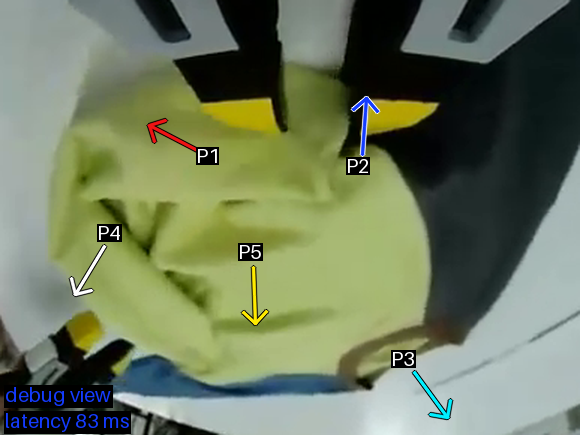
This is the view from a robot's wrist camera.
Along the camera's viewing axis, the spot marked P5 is 23.2 cm out.
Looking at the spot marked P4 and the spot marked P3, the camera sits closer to the spot marked P4.
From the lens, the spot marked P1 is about 11.9 cm away.
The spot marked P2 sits 8.7 cm from the camera.
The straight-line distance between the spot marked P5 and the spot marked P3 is 42.8 cm.
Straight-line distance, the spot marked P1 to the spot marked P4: 22.0 cm.
